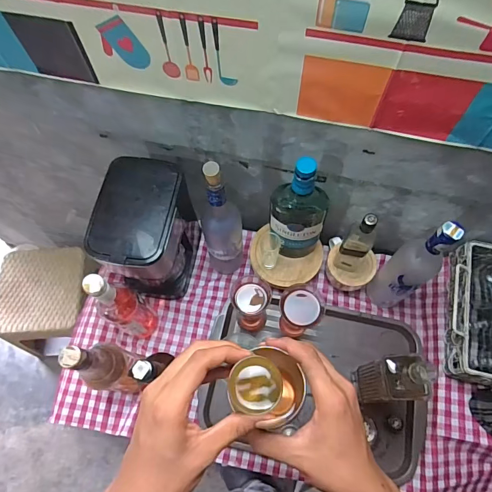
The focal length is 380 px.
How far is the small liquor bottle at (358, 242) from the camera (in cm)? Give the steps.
Edge pixels: (378, 219), (335, 266)
True size ≈ 11.7 cm
Size in pixels = √((378 - 335)² + (266 - 219)²) = 64 px
Depth = focal length · true size / size in pixels = 380 · 11.7 / 64 = 69.5 cm
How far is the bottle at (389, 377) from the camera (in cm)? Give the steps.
Edge pixels: (352, 380), (435, 374)
True size ≈ 14.1 cm
Size in pixels = √((435 - 352)² + (380 - 374)²) = 83 px
Depth = focal length · true size / size in pixels = 380 · 14.1 / 83 = 64.6 cm
